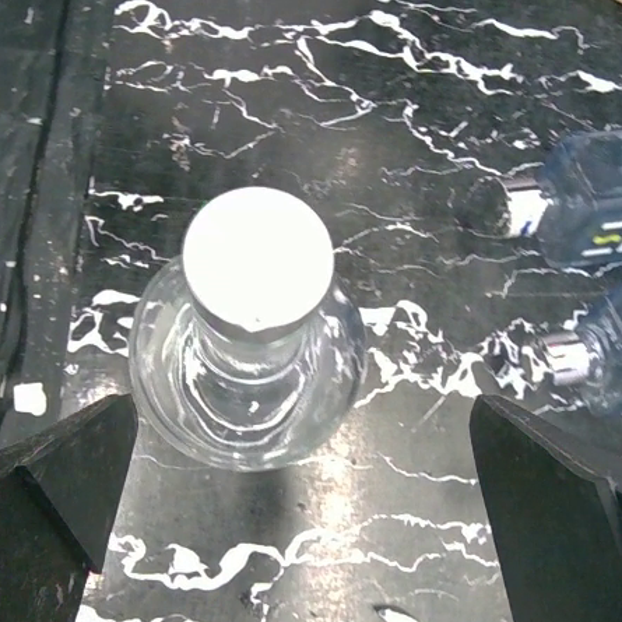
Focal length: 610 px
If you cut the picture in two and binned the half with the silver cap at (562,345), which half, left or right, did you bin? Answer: right
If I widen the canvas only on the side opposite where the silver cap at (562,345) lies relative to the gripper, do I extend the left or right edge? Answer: left
